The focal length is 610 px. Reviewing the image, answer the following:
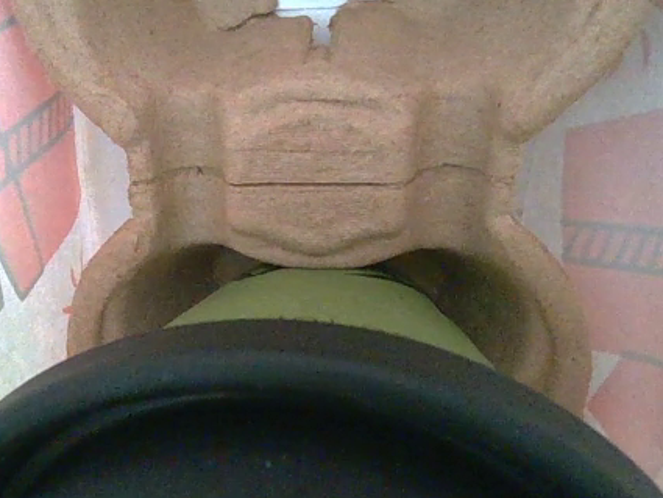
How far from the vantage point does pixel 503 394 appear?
5.8 cm

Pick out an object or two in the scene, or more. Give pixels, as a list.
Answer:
- brown pulp cup carrier (314,153)

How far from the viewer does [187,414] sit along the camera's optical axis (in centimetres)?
5.8

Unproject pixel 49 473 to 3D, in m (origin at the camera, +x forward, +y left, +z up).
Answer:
(0.059, 0.029, -0.023)

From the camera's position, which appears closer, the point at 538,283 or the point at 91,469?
the point at 91,469

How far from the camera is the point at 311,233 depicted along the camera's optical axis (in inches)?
4.39

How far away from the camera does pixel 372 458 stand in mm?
55

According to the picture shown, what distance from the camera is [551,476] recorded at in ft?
0.184

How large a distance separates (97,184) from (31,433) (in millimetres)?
106

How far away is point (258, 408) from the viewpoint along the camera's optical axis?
0.190 feet

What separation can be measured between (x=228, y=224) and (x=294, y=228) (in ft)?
0.041

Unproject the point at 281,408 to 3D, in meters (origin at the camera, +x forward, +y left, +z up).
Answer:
(0.058, 0.005, -0.015)

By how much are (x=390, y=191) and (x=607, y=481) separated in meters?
0.064

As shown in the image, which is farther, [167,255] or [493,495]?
[167,255]

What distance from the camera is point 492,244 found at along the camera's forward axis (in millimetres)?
113

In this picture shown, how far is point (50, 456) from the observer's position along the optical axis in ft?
0.196

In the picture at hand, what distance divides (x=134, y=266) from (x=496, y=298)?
7.0 cm
